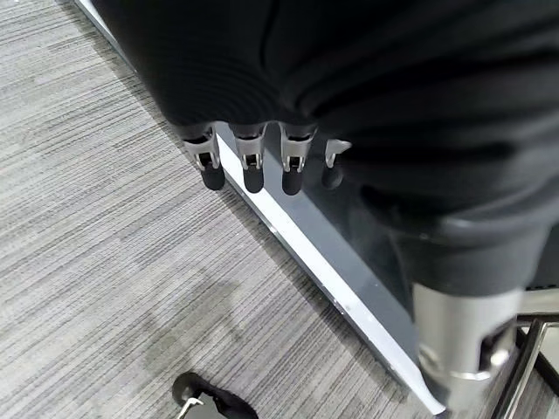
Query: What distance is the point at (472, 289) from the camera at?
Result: Close to 2.8 in.
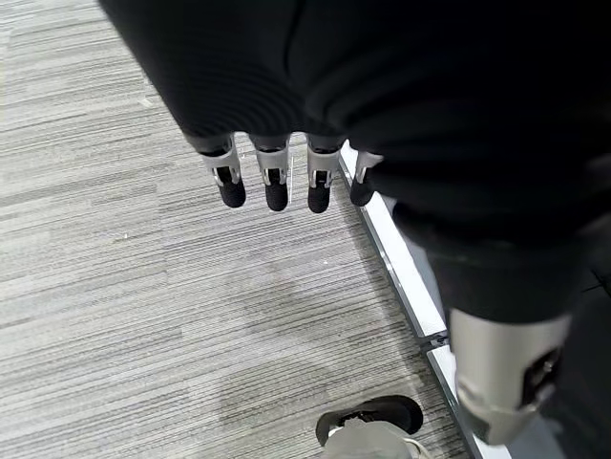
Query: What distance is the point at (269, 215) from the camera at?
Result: Close to 29.0 in.
